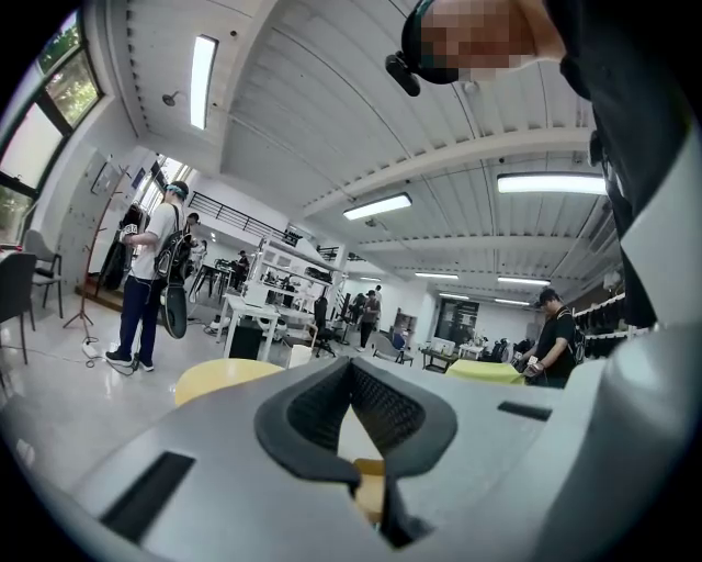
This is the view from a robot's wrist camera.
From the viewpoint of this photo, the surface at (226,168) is 7.7 ft away.
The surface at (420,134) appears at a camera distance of 4.2 ft.
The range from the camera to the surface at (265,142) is 5.8 ft.
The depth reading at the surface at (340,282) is 14.2 ft.
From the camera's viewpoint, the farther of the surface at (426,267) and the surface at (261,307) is the surface at (426,267).
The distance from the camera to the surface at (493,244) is 7.8 ft.
